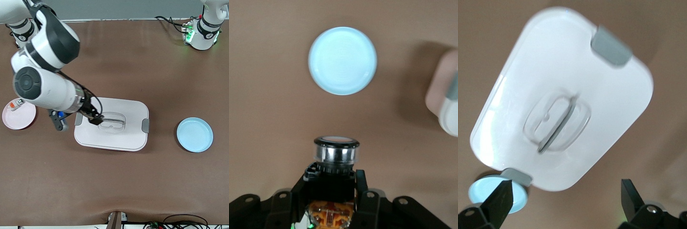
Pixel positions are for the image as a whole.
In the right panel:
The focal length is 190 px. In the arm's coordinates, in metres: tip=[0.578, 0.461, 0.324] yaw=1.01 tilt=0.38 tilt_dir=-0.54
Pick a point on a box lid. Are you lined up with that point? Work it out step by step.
Box lid: pixel (563, 96)
Going straight down, the gripper lands at: (570, 102)
Error right in the picture ≈ -0.011 m
Error up in the picture ≈ 0.011 m
Picture right, in the arm's axes = (cos(yaw), sin(yaw)) = (cos(1.01), sin(1.01)) = (0.532, 0.847)
Picture up, in the arm's axes = (-sin(yaw), cos(yaw)) = (-0.847, 0.532)
Move = error right × picture right + error up × picture up = -0.011 × (0.532, 0.847) + 0.011 × (-0.847, 0.532) = (-0.015, -0.003) m
Target = tip + move = (0.578, 0.461) + (-0.015, -0.003) = (0.563, 0.458) m
Distance to move = √((-0.015)² + (-0.003)²) = 0.015 m
Lined up (within 0.02 m)? 0.015 < 0.02, so yes
